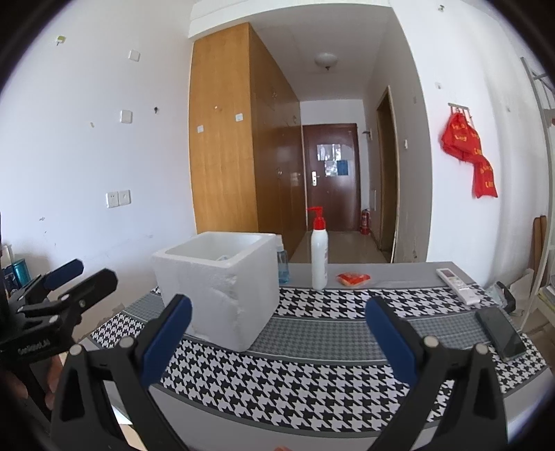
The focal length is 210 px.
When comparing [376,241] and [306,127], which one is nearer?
[376,241]

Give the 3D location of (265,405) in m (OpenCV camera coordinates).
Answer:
(-0.017, 0.219, 0.211)

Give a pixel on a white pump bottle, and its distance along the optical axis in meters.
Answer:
[319,256], 0.484 meters

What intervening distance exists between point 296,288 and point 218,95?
164.4cm

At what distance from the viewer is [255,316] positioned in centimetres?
34.4

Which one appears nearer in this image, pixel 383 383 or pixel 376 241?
pixel 383 383

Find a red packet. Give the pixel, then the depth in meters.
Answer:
[353, 278], 0.499 meters

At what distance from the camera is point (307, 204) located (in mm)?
3997

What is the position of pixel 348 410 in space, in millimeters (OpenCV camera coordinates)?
(88, 218, 188)

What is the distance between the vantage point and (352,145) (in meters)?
3.48

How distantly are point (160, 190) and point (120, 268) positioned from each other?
62.1 centimetres

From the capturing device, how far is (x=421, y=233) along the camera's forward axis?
1.34m

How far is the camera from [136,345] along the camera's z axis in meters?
0.06

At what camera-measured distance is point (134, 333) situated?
336 mm

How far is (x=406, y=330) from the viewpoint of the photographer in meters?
0.07

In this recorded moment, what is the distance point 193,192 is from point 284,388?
5.691ft

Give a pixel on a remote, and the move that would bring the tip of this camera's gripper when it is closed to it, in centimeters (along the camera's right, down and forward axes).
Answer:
[457,286], offset (44.5, 8.7, 24.7)

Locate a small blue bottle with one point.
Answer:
(283, 263)

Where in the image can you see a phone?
(500, 333)

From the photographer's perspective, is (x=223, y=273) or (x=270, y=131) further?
(x=270, y=131)

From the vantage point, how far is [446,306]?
1.134 feet

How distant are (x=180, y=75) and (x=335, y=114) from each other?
9.770 feet
